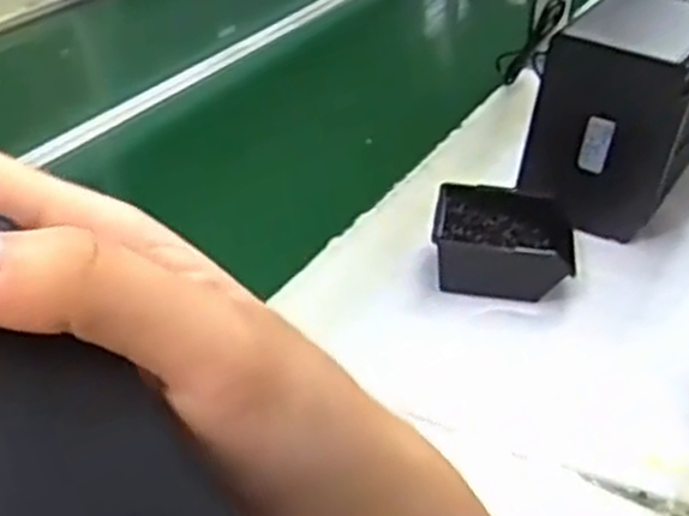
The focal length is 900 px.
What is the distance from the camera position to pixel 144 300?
0.157 m

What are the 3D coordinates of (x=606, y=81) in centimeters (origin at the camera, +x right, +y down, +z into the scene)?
(25.0, -16.6, 90.1)

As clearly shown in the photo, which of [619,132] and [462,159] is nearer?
[619,132]

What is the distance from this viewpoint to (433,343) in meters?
0.837

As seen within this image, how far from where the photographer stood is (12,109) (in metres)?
1.463

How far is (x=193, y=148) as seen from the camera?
1633mm

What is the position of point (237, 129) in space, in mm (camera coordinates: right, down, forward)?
(-188, -219, 1599)

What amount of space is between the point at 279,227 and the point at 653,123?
88.0 cm

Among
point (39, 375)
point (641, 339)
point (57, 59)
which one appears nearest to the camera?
point (39, 375)

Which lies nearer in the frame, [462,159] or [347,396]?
[347,396]

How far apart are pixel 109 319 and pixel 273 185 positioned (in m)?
1.479

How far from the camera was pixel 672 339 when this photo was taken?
31.88 inches

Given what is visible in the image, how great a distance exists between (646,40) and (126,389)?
88.4cm

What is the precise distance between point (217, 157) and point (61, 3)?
393 millimetres

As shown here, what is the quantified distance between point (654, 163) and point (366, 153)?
68.9 centimetres

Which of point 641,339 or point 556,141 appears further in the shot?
point 556,141

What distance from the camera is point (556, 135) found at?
947 mm

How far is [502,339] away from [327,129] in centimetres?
80.5

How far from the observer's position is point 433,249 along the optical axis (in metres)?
0.842

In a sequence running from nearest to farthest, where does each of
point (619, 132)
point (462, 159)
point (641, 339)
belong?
point (641, 339) → point (619, 132) → point (462, 159)

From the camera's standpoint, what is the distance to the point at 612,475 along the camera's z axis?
26.46 inches

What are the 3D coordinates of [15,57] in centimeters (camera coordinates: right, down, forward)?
(-52.0, -31.1, 145.1)

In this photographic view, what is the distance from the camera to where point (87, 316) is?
6.06 inches
